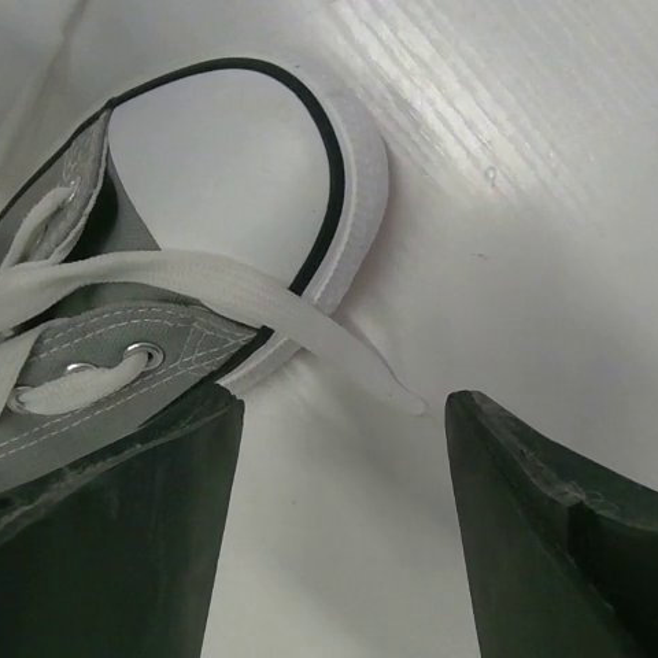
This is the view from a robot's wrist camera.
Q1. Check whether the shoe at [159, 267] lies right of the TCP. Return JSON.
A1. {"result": false}

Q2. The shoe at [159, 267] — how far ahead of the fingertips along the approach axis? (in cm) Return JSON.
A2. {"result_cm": 2.4}

